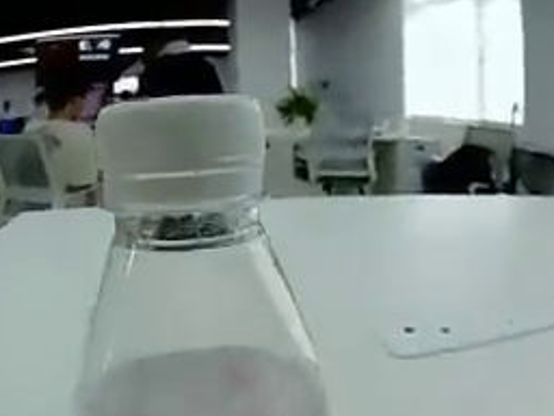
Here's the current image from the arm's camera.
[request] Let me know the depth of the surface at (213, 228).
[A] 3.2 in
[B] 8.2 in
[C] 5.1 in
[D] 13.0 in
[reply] A
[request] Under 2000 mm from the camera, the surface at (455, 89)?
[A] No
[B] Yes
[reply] A
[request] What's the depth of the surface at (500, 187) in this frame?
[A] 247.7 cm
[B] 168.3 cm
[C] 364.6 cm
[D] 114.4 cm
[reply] A
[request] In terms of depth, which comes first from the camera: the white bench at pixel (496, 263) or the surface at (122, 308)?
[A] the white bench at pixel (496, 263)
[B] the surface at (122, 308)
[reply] B
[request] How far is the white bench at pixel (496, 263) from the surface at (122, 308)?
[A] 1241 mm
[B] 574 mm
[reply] B
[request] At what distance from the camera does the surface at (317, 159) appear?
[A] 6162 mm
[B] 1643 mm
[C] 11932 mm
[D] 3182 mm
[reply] D
